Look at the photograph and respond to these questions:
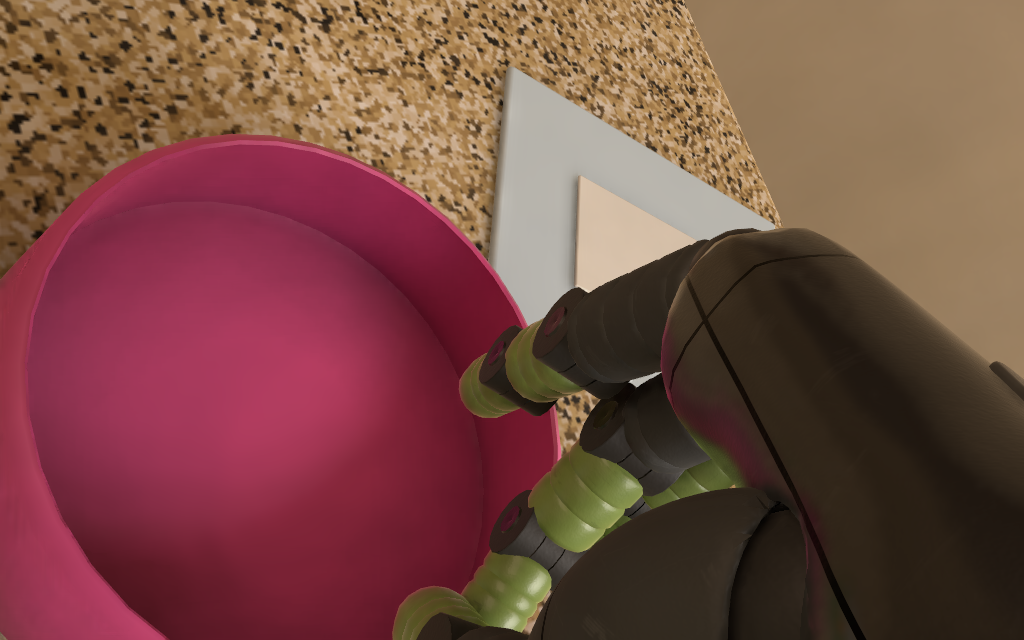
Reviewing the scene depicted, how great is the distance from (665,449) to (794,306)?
65mm

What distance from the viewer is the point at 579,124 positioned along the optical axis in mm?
456

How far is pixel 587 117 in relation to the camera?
0.462 m

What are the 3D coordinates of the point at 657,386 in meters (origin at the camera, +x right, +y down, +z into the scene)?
(0.026, 0.012, 0.177)

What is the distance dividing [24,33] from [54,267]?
0.271ft

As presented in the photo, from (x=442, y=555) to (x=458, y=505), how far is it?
19 millimetres

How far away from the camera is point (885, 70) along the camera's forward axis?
1121mm

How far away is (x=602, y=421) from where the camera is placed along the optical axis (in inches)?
7.37

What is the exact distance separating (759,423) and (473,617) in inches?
3.20

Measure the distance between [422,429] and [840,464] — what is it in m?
0.250

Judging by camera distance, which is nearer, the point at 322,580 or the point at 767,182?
the point at 322,580

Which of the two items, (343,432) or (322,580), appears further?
(343,432)

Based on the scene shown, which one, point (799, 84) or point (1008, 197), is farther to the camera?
point (799, 84)

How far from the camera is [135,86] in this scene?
32.3 cm

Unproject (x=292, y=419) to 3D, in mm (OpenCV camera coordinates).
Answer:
(-69, 31, 306)

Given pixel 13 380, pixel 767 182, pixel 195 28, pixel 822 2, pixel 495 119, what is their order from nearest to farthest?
1. pixel 13 380
2. pixel 195 28
3. pixel 495 119
4. pixel 822 2
5. pixel 767 182

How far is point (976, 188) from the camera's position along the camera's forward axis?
1062mm

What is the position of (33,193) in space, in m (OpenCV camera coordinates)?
(-0.141, -0.037, 0.287)

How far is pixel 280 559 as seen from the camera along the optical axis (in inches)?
11.24

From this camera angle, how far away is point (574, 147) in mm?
447

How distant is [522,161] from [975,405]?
1.105ft

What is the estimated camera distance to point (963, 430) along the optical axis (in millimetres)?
91

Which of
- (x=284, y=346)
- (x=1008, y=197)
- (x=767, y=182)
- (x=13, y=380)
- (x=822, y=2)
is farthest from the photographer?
(x=767, y=182)
